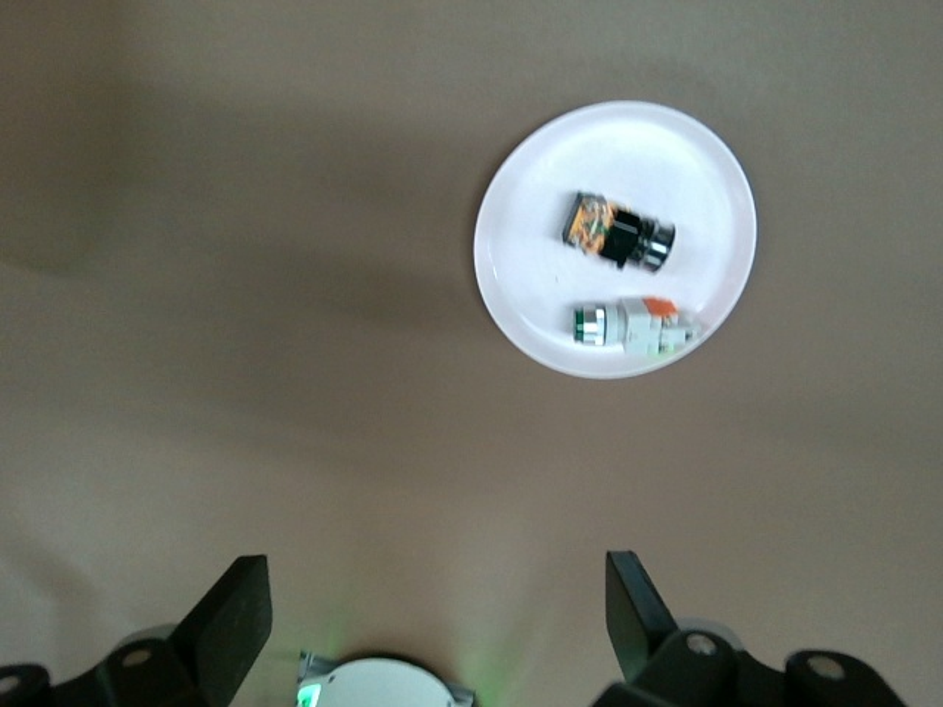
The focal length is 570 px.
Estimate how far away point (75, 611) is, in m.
0.58
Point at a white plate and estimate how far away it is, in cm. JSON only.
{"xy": [643, 155], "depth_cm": 35.8}
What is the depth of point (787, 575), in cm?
49.8
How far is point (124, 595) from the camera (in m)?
0.57
